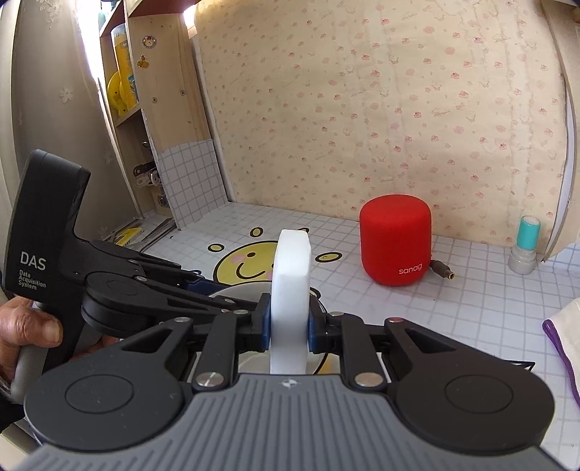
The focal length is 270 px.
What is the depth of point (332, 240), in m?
0.384
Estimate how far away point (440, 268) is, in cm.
25.7
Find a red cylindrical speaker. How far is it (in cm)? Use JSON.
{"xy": [395, 223], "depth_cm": 24.0}
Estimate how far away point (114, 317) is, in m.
0.105
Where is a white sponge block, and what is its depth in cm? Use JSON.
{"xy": [290, 277], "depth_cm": 10.8}
